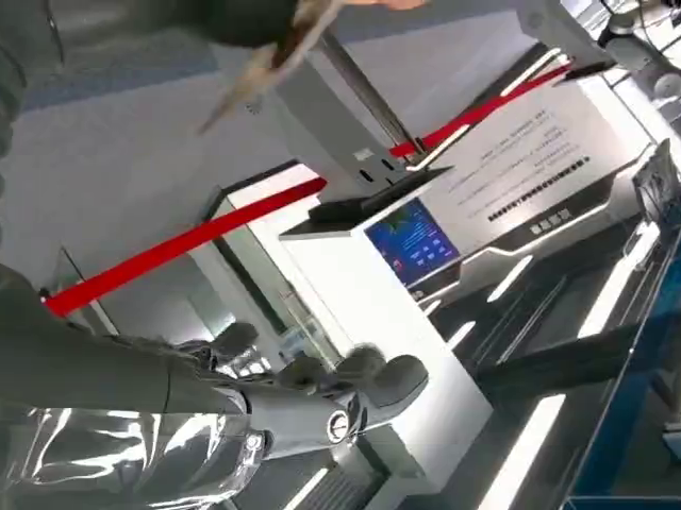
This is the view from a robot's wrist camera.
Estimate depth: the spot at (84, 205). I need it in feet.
7.4

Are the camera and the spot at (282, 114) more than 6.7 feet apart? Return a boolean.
False

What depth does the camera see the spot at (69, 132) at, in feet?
5.7

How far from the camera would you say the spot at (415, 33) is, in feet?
10.4

